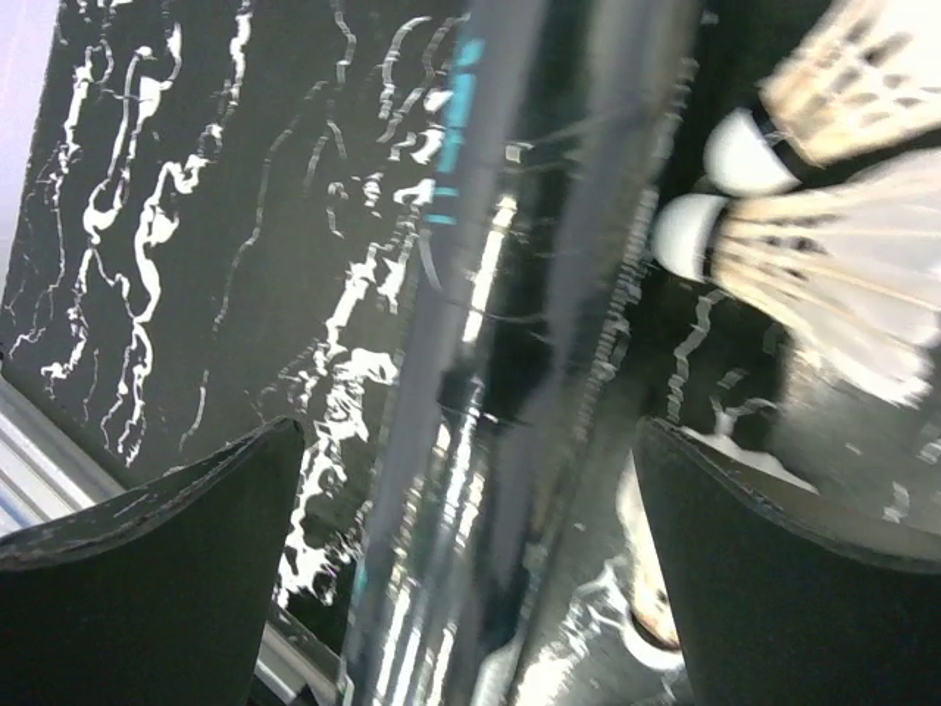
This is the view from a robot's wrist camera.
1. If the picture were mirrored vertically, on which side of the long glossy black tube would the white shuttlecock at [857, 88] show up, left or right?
right
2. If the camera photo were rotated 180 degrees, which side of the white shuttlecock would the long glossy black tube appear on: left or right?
right
